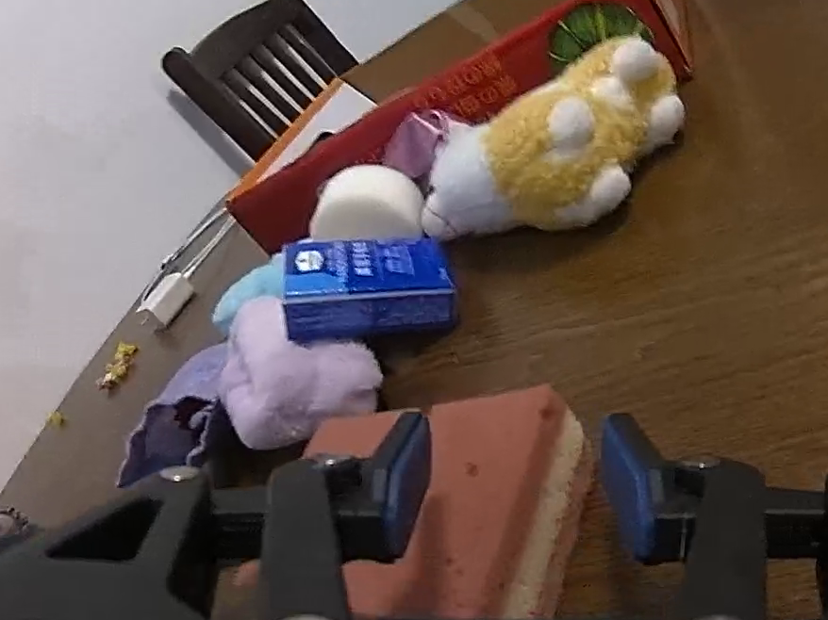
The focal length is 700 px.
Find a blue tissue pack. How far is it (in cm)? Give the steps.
Position in the image: (342, 288)
Edge pixels: (283, 293), (452, 280)
Span in pixels = √((452 - 283)² + (293 - 280)²) = 169 px
Real span ≈ 7.1 cm
Depth = focal length · real span / span in pixels = 700 · 7.1 / 169 = 29.4 cm
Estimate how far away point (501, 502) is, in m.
0.162
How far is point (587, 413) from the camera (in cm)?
21.5
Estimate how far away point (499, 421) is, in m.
0.183
